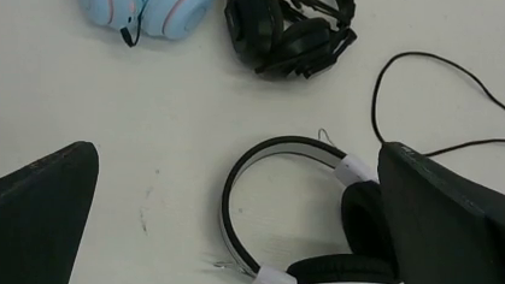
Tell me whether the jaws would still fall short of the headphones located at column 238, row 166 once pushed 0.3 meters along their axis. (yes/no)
No

